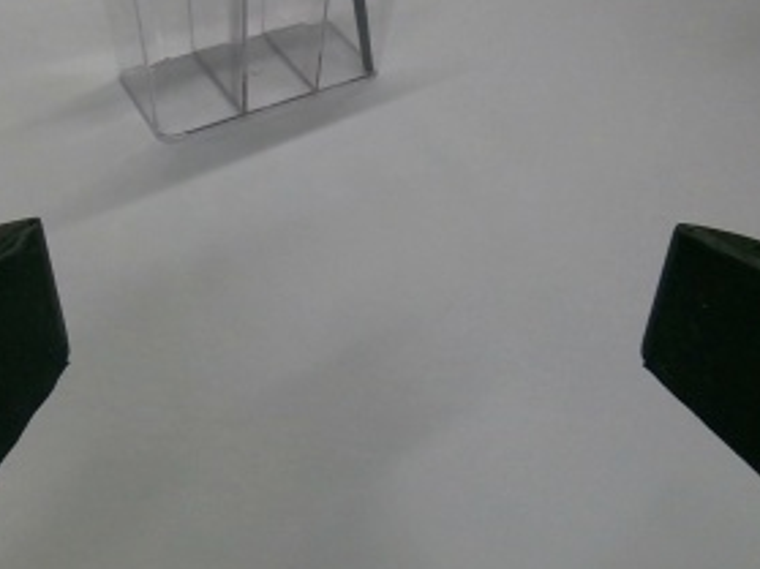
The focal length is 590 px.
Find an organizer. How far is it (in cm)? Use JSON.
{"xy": [238, 42], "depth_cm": 25.6}
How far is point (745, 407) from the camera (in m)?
0.074
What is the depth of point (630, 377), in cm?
22.7
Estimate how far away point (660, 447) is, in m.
0.211
